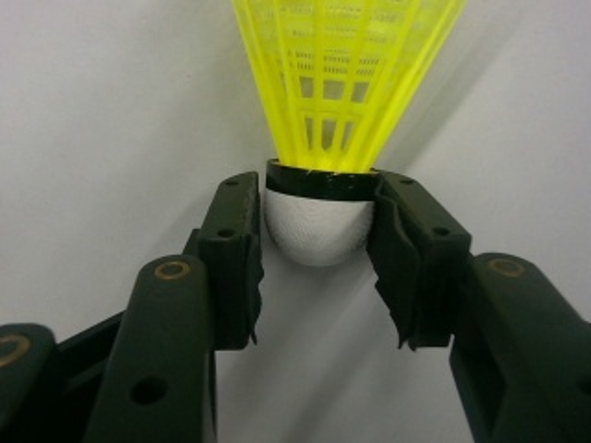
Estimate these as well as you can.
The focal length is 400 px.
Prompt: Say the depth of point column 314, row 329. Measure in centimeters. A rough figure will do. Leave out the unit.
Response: 11

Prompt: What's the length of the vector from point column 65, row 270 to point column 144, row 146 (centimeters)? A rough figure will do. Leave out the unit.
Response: 4

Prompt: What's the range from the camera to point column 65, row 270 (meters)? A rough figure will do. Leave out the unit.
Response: 0.11

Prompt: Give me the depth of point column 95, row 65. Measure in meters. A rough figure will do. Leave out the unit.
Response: 0.11

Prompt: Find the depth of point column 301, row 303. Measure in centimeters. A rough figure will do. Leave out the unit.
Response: 11

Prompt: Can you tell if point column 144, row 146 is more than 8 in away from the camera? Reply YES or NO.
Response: NO

